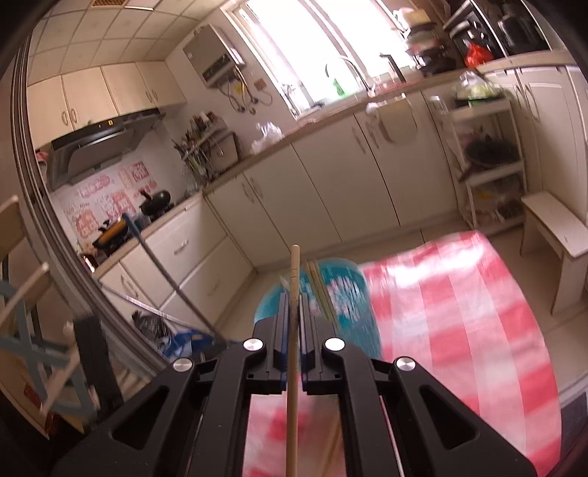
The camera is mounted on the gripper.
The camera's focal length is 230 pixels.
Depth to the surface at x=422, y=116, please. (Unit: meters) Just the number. 0.823
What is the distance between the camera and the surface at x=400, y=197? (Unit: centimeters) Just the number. 110.1
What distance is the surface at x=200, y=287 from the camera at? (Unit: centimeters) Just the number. 130.1
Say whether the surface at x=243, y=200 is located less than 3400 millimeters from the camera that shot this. yes
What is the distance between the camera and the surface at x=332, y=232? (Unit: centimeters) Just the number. 136.3
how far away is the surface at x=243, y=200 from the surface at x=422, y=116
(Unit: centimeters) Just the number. 117.7
